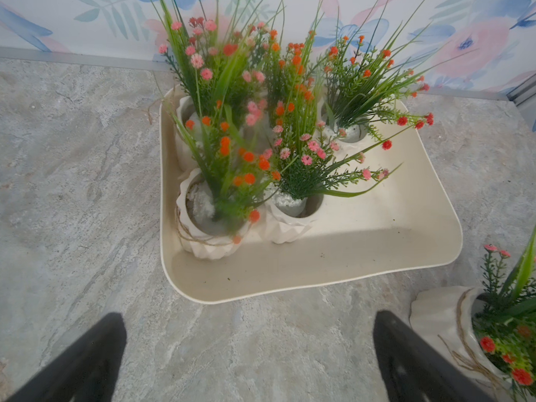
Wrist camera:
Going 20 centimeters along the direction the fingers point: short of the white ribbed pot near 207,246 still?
no
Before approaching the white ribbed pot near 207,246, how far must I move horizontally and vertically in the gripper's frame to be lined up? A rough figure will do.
0.04 meters left / 0.09 meters down
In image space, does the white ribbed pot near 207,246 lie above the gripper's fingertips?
yes
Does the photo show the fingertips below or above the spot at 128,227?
below
